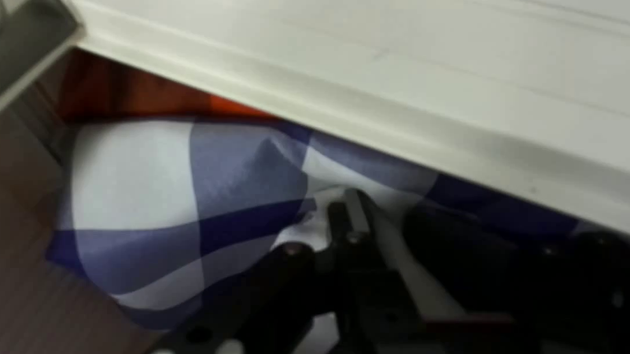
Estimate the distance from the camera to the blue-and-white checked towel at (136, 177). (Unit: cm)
16.6
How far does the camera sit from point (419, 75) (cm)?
10.7
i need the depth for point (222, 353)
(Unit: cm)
8.4
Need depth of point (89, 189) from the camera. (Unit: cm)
16.8
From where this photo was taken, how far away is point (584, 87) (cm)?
10.2
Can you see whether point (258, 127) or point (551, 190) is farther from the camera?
point (258, 127)
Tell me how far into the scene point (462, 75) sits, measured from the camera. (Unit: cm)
10.6
